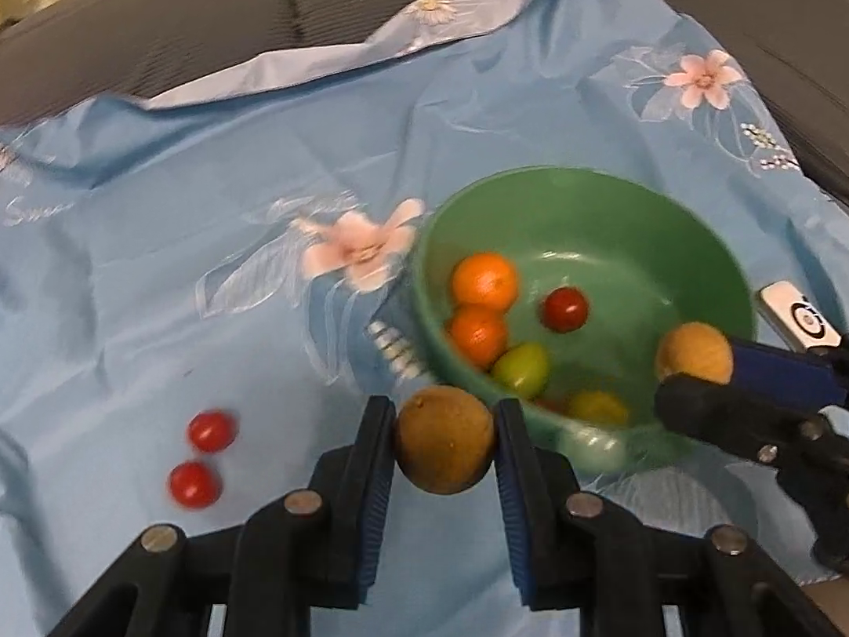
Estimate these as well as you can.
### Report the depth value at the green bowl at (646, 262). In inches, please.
13.3

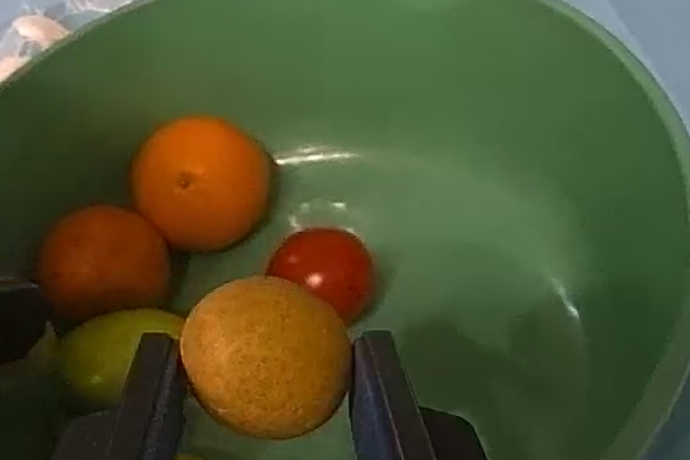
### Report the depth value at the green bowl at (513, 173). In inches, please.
8.8

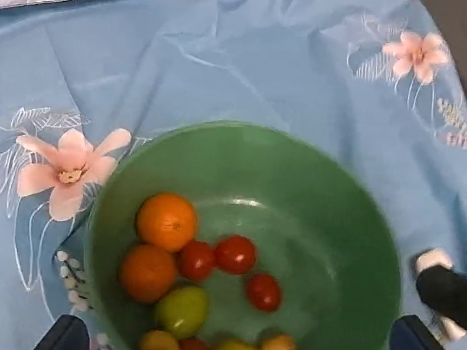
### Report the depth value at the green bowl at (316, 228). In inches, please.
11.9

